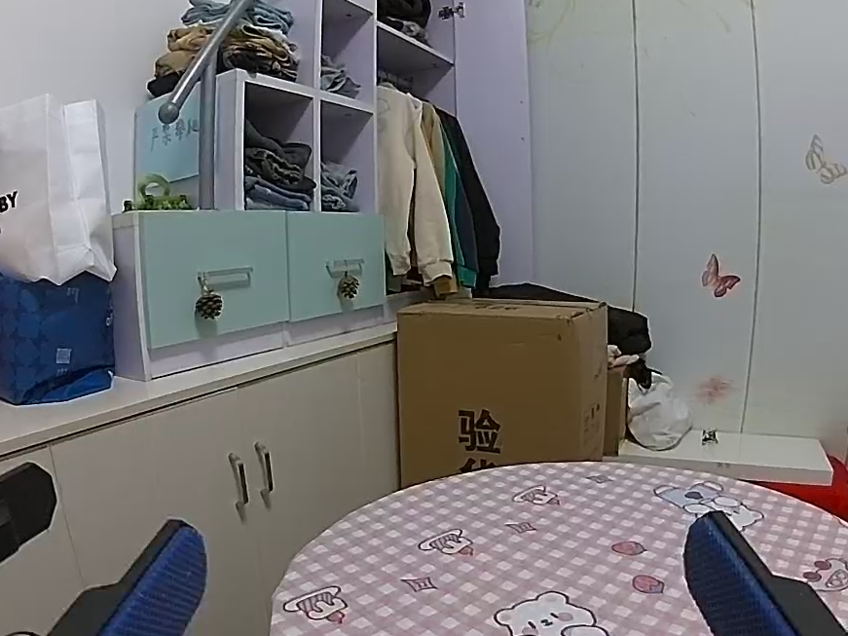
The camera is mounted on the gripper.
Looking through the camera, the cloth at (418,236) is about 157.2cm away.
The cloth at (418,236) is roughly 16.9cm across.
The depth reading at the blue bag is 80.0cm.
